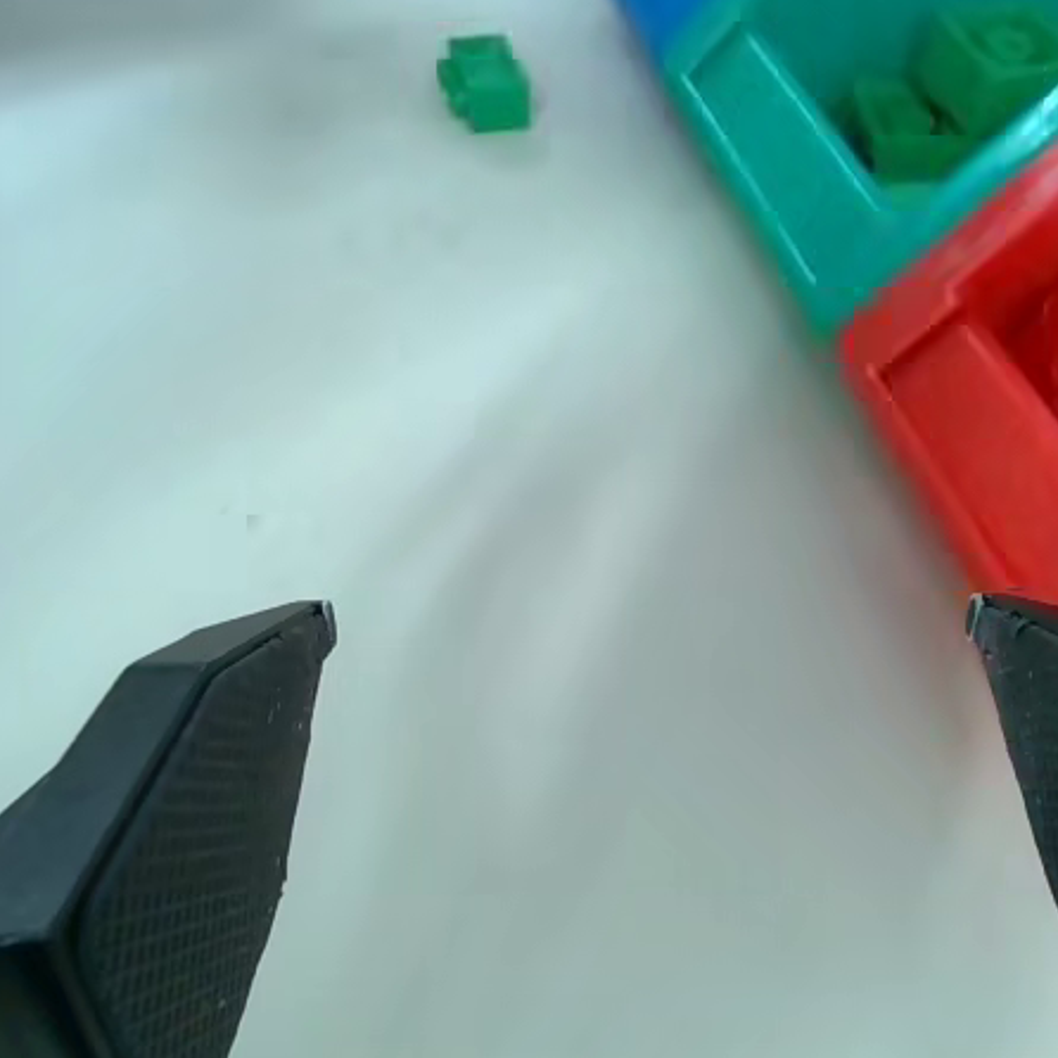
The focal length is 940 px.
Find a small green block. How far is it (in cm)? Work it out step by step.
Location: (487, 88)
Endpoints: (483, 36), (483, 131)
Size in pixels = 131 - 36 = 95 px
True size ≈ 3.0 cm
Distance = focal length * true size / size in pixels = 940 * 3.0 / 95 = 29.7 cm
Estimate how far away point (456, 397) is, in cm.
23.6
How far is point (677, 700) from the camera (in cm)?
18.9
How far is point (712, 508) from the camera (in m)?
0.220
